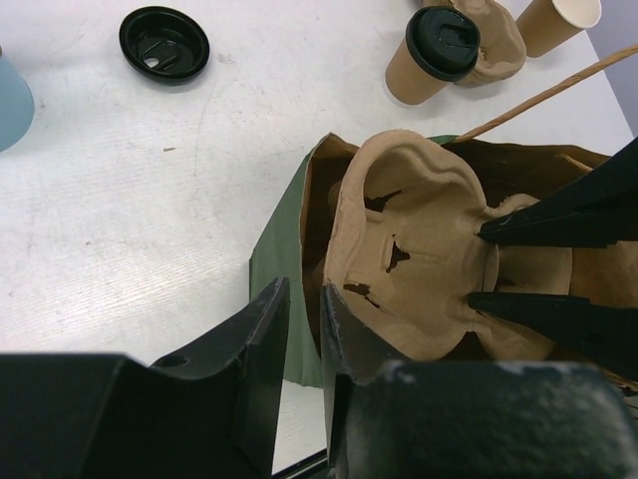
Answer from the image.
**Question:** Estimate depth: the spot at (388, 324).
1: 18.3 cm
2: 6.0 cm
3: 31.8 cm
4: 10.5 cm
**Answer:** 1

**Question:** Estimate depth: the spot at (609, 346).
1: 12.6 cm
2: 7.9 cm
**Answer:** 1

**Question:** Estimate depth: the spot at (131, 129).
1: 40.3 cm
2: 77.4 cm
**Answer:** 1

